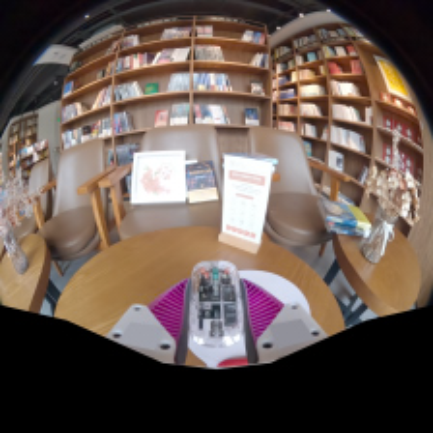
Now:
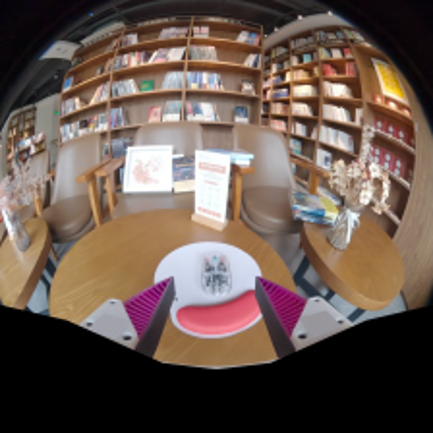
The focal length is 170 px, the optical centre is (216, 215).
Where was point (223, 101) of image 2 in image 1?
[232, 103]
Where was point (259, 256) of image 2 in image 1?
[303, 282]
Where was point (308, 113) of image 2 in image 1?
[317, 113]
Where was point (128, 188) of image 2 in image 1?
[136, 199]
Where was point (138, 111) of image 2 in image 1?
[143, 115]
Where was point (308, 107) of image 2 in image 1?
[316, 107]
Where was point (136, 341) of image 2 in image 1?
on the gripper
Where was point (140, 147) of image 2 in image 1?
[148, 153]
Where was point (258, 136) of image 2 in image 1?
[274, 139]
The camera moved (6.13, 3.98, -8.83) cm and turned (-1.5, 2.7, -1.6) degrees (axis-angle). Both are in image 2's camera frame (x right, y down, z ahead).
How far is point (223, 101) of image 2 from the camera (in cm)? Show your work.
Match in image 1: (232, 103)
Lens distortion: too large to triangulate
Estimated depth ≈ 179.6 cm
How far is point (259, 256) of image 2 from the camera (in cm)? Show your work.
Match in image 1: (303, 282)
Lens distortion: too large to triangulate
Estimated depth ≈ 41.5 cm
